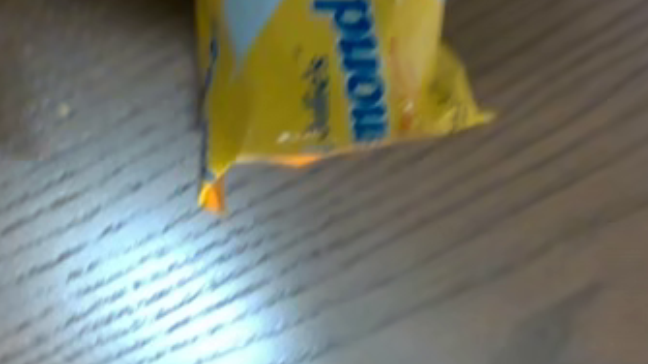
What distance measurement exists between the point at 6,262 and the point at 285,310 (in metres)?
0.068

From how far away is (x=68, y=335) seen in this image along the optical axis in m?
0.145

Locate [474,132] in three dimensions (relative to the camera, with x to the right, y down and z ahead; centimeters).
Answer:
(3.4, -1.1, 15.2)

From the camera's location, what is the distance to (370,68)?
0.106 metres

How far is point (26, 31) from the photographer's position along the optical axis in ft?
0.394

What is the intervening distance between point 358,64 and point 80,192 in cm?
7.0

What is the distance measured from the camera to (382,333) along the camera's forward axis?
0.166 m

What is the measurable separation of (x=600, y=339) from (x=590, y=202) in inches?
1.70

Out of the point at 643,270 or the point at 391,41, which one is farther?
the point at 643,270

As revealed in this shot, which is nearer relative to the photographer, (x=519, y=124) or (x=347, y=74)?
(x=347, y=74)

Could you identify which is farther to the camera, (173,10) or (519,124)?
(519,124)

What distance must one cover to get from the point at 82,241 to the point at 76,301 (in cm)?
1.6

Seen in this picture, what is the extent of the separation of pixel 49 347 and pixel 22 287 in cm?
1.8

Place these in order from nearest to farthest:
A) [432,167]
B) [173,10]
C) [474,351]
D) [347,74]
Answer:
[347,74] < [173,10] < [432,167] < [474,351]

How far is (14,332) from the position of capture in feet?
0.463

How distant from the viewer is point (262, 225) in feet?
0.484

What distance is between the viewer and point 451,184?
15.5 cm

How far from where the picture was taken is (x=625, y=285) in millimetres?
179

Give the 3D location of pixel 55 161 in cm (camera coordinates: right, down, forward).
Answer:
(-5.9, -0.5, 13.0)

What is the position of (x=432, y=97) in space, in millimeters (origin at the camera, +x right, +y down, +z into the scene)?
(19, -15, 117)

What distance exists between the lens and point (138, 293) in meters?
0.146

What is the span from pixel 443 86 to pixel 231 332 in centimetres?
8.0

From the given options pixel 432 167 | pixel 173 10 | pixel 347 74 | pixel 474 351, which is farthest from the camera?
pixel 474 351
